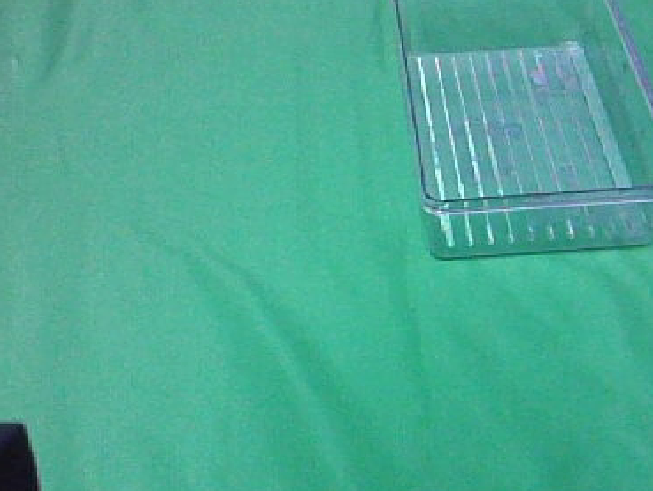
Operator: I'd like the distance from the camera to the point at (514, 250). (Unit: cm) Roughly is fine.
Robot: Around 46 cm.
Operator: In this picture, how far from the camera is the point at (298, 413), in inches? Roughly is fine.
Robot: Around 16 in.
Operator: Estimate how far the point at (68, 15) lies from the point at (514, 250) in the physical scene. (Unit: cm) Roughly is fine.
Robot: Around 36 cm.
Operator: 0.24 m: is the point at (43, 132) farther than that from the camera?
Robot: Yes.
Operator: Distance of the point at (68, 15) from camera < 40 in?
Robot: Yes.
